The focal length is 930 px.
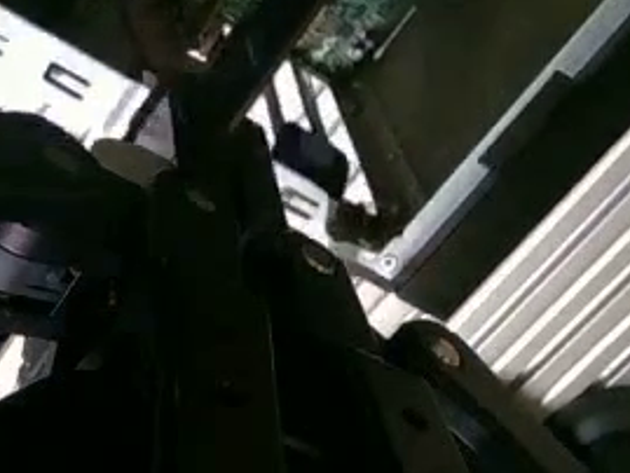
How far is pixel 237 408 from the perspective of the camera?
0.08m

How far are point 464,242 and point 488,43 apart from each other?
9.4 cm

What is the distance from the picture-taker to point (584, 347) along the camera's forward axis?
1.716 feet

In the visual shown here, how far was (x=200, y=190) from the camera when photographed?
0.12m

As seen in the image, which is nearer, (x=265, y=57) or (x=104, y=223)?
(x=104, y=223)

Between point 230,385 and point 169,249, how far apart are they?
22 millimetres

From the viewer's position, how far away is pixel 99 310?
109 millimetres

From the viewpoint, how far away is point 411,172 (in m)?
0.33

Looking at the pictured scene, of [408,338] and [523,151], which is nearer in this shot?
[408,338]

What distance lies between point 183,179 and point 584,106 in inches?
6.16

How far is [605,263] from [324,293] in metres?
0.40

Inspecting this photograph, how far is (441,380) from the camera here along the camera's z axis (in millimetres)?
113

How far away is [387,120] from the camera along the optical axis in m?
0.36

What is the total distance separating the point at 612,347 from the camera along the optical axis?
20.72 inches

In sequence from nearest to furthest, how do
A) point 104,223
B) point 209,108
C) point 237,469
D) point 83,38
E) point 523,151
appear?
point 237,469
point 104,223
point 209,108
point 83,38
point 523,151

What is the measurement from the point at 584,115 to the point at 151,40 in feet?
0.40

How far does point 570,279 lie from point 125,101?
12.85 inches

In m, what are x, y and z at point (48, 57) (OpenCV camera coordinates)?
(-0.064, -0.043, 0.215)

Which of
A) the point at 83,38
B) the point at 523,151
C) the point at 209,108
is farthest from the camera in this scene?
the point at 523,151

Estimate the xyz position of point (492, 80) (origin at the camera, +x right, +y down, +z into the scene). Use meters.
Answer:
(0.058, -0.052, 0.314)

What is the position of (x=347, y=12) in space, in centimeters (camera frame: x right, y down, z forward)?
(1.3, -9.3, 38.5)

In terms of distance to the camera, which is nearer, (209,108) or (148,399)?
(148,399)

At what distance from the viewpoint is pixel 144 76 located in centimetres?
23.2
